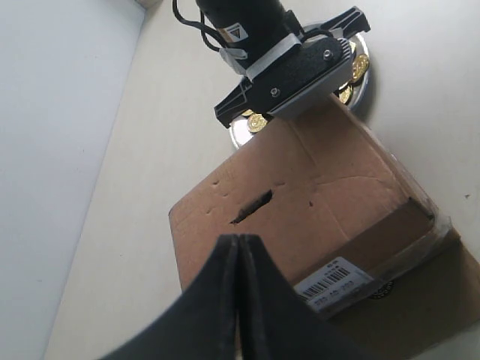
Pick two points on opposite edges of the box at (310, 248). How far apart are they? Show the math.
Actual size ≈ 15.5 cm
Opposite edges: (232, 156), (355, 301)
Apparent size = √((355 − 232)² + (301 − 156)²) = 190 px
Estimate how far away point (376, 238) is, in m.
0.237
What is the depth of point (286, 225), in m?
0.269
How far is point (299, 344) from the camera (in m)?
0.062
